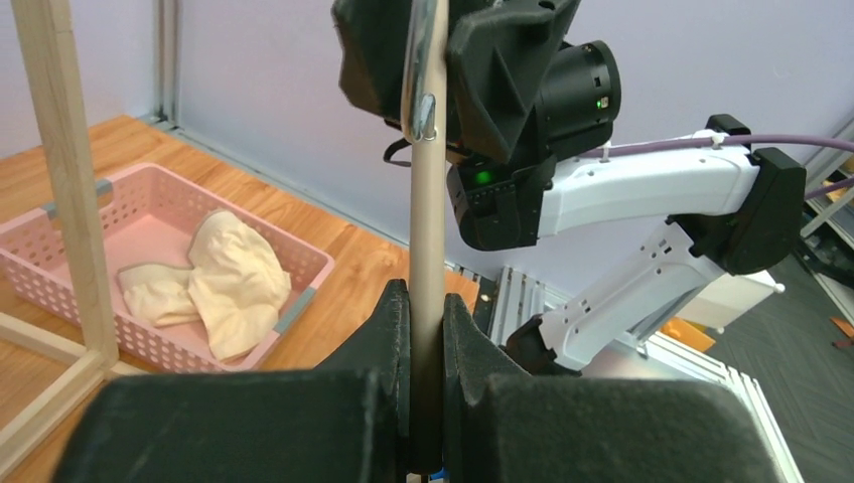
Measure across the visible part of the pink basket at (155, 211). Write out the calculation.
Physical span ≈ 22.1 cm
Opposite edges: (144, 359), (227, 201)
Apparent span = √((227 − 144)² + (359 − 201)²) = 178 px
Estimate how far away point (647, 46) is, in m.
0.60
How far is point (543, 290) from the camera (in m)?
0.85
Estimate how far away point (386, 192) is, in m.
0.84
